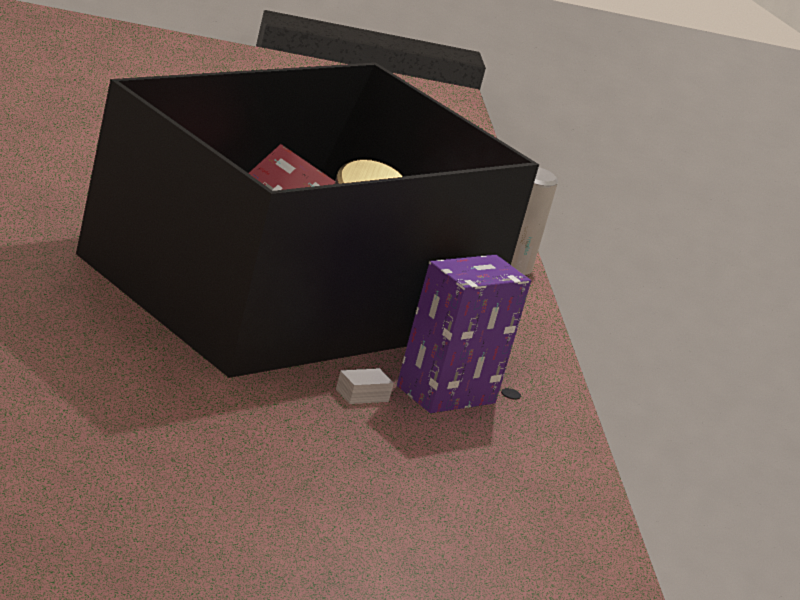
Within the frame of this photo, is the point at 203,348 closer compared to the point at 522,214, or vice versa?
the point at 203,348

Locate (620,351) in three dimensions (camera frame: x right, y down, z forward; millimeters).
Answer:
(484, 113, 5018)

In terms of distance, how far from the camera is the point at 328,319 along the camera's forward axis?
2.524 metres

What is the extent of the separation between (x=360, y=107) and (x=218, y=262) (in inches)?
17.99

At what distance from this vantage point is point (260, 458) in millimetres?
2320

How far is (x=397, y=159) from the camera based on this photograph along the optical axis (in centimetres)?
280.7

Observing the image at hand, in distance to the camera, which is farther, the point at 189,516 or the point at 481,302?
the point at 481,302

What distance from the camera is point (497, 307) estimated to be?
2.482 meters

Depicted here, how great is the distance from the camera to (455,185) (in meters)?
2.558

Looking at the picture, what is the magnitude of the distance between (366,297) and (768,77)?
4.792 meters

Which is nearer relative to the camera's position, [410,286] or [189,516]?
[189,516]

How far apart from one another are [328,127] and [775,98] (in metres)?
4.341

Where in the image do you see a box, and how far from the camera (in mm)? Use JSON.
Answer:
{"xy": [463, 333], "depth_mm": 2468}

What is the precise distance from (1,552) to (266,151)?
0.841 metres

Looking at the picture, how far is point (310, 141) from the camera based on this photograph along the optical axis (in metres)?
2.806

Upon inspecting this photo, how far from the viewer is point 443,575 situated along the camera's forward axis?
2200 mm

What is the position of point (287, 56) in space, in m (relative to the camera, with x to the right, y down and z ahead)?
(-0.169, -0.366, 3.441)

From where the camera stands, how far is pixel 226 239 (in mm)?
2436
